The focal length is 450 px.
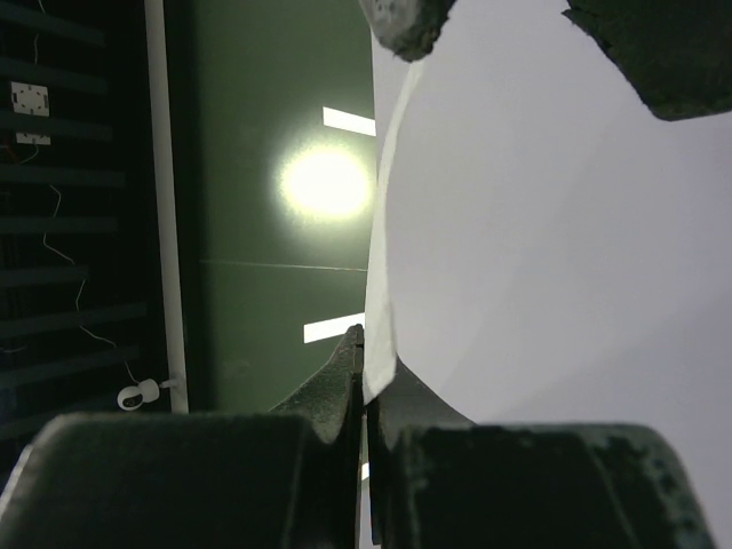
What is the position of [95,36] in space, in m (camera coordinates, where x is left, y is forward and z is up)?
(1.664, 2.659, 1.438)

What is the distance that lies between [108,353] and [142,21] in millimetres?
2093

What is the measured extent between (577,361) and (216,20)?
2.561m

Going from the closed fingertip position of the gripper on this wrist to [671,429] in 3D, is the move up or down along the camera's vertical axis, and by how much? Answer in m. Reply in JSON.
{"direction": "down", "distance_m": 0.181}

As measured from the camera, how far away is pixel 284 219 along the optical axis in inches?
90.54

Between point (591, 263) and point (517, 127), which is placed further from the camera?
point (517, 127)

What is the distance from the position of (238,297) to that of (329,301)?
2.199 feet

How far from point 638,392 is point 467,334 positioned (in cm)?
26.4

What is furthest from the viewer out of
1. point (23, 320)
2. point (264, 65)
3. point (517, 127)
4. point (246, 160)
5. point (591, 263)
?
point (23, 320)

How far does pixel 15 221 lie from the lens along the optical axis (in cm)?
251.6

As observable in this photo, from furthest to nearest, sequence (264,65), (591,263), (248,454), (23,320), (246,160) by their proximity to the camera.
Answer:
1. (23,320)
2. (246,160)
3. (264,65)
4. (591,263)
5. (248,454)

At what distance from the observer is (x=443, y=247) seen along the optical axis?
774 mm

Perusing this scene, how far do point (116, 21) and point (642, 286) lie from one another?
10.585 ft

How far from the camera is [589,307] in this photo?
0.630 metres

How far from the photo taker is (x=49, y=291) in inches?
104.41

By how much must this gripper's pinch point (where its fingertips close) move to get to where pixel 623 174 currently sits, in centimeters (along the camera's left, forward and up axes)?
(-33.0, 43.2, 15.2)

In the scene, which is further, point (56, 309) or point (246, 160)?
point (56, 309)

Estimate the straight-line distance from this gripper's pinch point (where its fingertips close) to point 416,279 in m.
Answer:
0.676

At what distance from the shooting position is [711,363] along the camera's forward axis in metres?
0.542

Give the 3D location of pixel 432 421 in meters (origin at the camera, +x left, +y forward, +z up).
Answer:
(-0.004, 0.033, -0.011)

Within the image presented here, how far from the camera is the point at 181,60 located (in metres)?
2.602

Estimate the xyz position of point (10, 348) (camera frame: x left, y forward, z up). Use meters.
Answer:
(2.101, 2.572, -0.421)

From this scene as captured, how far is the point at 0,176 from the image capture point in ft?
8.038

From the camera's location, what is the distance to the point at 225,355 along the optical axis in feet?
8.881

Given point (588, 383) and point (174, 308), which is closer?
point (588, 383)

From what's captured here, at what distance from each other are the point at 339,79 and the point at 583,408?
1.763 metres

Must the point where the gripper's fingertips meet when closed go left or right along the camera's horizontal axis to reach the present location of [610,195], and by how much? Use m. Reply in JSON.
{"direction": "right", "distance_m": 0.320}
